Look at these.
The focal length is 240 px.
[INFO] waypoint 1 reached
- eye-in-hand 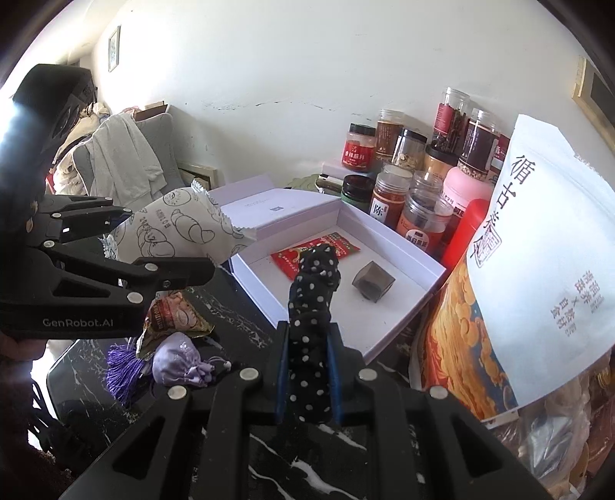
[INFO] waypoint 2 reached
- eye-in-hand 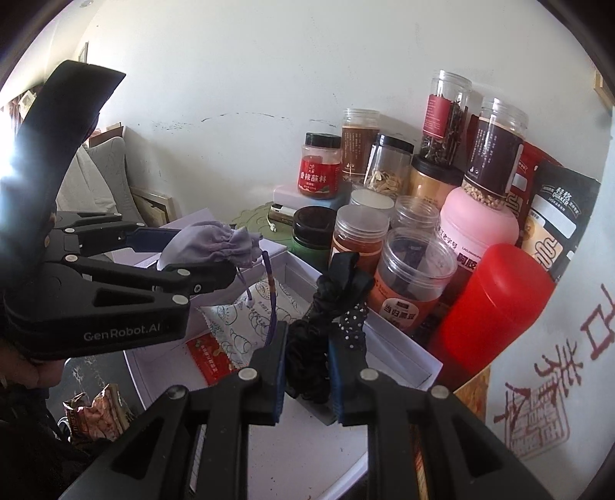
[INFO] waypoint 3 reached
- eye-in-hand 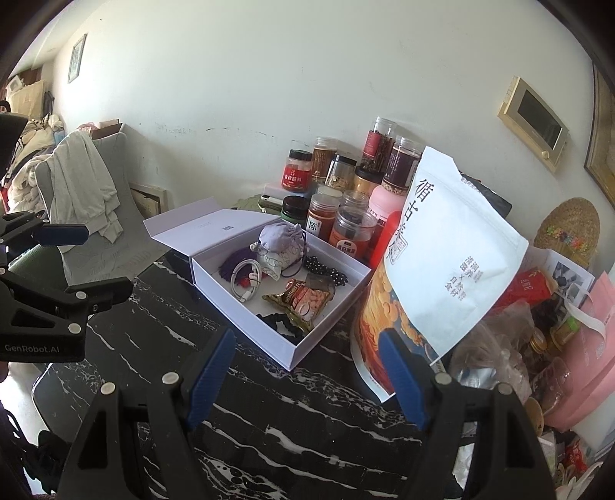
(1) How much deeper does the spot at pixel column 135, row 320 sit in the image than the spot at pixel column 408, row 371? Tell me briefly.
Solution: Just about 219 mm.
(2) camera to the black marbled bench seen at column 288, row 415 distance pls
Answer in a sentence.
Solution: I'd say 251 mm.
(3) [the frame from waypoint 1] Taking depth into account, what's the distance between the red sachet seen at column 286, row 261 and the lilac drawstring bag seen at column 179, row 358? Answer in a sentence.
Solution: I'd say 211 mm.
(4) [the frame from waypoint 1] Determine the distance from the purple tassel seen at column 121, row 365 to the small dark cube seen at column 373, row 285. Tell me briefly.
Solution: Estimated: 348 mm.
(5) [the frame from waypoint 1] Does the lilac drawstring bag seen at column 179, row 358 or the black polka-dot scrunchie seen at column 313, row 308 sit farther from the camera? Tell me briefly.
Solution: The lilac drawstring bag, by depth.
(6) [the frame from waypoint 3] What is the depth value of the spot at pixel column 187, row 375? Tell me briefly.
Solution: Somewhere near 73 mm.
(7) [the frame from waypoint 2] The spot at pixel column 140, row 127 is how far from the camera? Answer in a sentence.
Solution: It's about 617 mm away.
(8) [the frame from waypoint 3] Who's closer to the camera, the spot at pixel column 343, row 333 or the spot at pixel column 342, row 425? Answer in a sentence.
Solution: Pretty sure it's the spot at pixel column 342, row 425.
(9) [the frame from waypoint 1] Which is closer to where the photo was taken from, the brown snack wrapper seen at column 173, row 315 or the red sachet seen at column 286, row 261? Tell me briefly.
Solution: the brown snack wrapper
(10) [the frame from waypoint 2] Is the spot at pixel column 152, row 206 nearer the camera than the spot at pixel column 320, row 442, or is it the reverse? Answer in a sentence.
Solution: The spot at pixel column 320, row 442 sits closer.
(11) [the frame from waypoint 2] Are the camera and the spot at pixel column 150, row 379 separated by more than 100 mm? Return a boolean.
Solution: True
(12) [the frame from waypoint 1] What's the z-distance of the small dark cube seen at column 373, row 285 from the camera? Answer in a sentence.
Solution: The depth is 308 mm.
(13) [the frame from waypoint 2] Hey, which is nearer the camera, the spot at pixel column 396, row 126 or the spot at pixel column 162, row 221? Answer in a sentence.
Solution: The spot at pixel column 396, row 126 is nearer.
